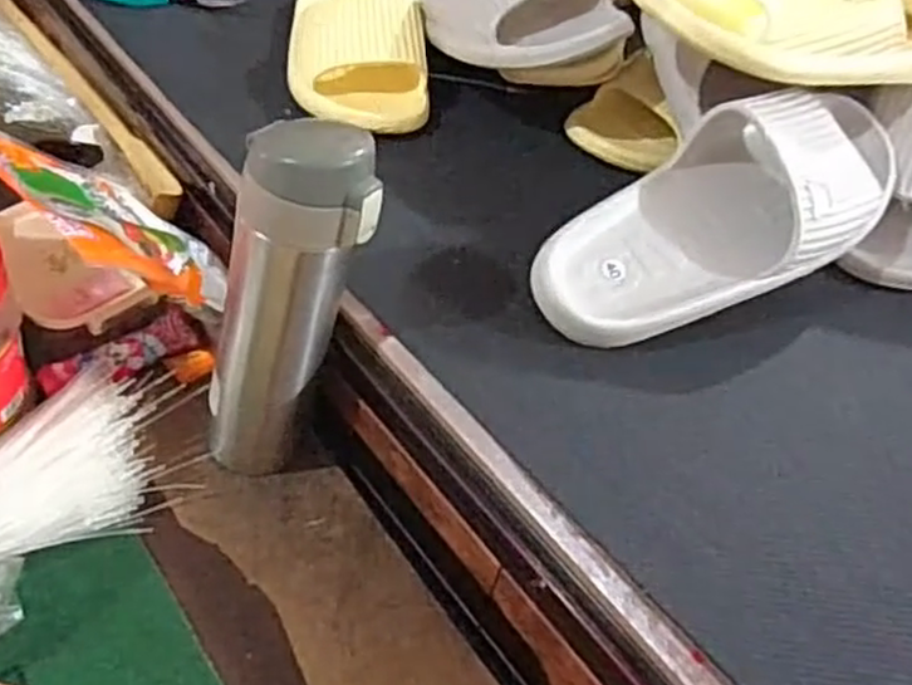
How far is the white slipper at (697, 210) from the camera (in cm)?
52.2
